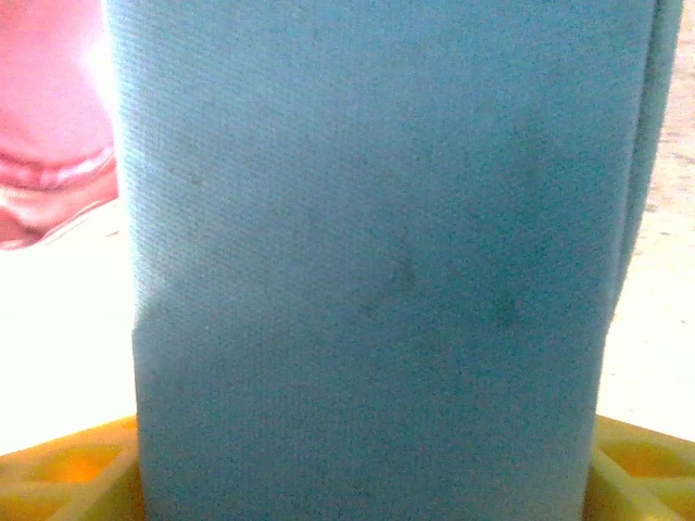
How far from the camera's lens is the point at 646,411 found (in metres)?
0.179

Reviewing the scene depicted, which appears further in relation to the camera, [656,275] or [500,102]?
[656,275]

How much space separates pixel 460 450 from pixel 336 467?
0.018 m

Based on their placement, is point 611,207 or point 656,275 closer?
point 611,207

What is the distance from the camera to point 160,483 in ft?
0.228

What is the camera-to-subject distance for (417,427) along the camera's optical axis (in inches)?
2.39

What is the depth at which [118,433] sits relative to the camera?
75 millimetres

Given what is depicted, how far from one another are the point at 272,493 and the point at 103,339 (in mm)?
258

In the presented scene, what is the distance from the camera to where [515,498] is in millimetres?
63

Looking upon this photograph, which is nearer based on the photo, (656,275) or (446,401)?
(446,401)

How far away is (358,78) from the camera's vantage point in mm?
54

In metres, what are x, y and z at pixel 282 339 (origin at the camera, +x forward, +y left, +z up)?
(0.059, 0.009, -0.010)

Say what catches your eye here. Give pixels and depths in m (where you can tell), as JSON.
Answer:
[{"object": "bag", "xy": [54, 109]}, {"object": "case", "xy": [369, 217], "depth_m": 0.057}]

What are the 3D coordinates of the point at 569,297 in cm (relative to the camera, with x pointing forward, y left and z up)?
(5.8, -3.0, -0.5)

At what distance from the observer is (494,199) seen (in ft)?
0.185

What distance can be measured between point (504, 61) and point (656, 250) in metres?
0.158

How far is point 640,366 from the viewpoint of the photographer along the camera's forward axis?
0.583ft

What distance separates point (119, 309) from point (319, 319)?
251mm
